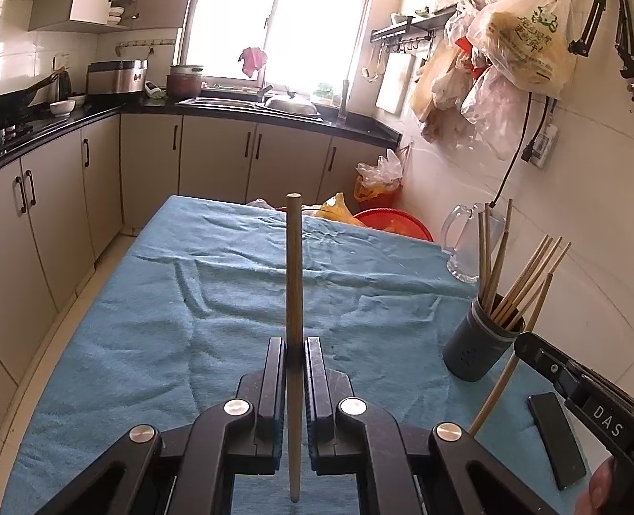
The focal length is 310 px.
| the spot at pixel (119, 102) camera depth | 117.5 cm |
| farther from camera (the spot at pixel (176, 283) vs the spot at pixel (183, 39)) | The spot at pixel (183, 39) |
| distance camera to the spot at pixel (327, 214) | 93.4 cm |
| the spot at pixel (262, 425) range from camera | 7.0 cm |
